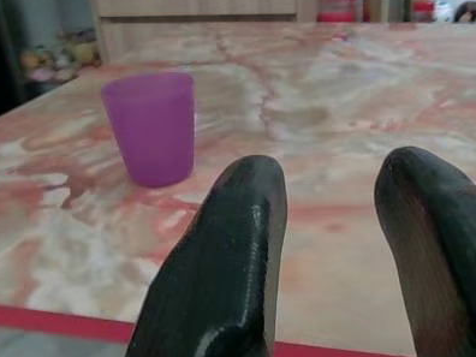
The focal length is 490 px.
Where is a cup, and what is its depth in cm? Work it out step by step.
Location: (164, 154)
Edges: (115, 132), (194, 128)
Size in pixels = sqrt((194 - 115)^2 + (132 - 128)^2) = 79 px
Physical size: about 5.7 cm
Distance = focal length * physical size / size in pixels = 490 * 5.7 / 79 = 35.4 cm
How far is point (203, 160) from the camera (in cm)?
41.8
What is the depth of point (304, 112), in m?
0.516
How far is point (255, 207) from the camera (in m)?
0.073
